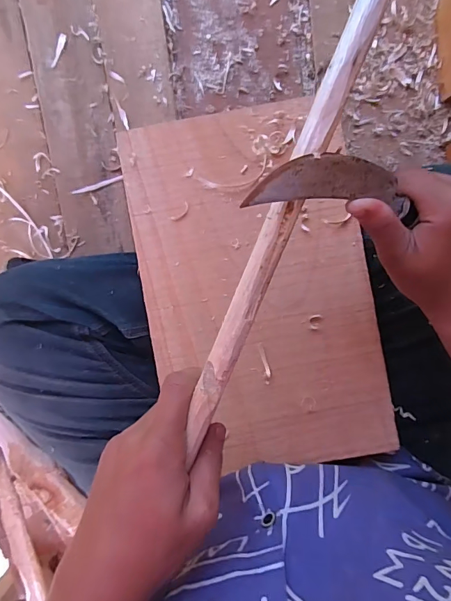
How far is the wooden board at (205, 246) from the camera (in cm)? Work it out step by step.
Edges: (224, 112), (289, 463)
True size ≈ 32.8 cm
Apparent size = √((289 - 224)² + (463 - 112)²) = 357 px
Focal length ≈ 410 px
Depth = focal length · true size / apparent size = 410 · 32.8 / 357 = 37.7 cm
